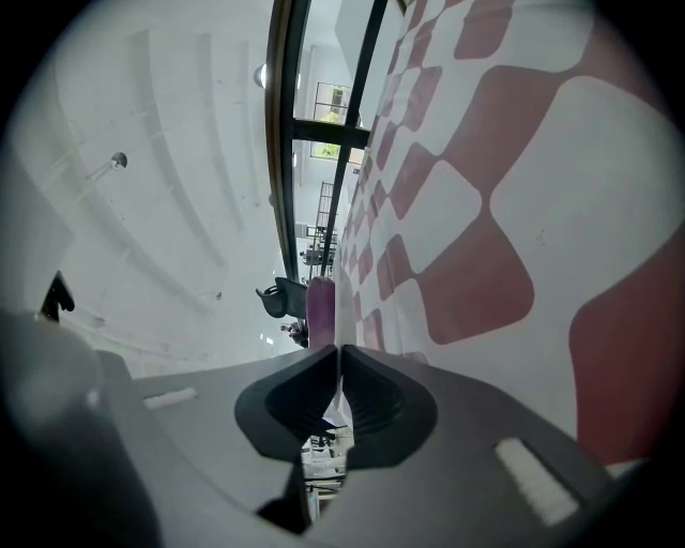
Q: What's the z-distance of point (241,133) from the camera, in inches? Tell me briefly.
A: The distance from the camera to point (241,133) is 115.8 inches.
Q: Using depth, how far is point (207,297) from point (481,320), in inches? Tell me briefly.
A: The distance of point (207,297) from point (481,320) is about 172.8 inches.
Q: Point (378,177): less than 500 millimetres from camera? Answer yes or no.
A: yes
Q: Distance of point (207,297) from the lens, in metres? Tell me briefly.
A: Point (207,297) sits 3.031 metres from the camera.
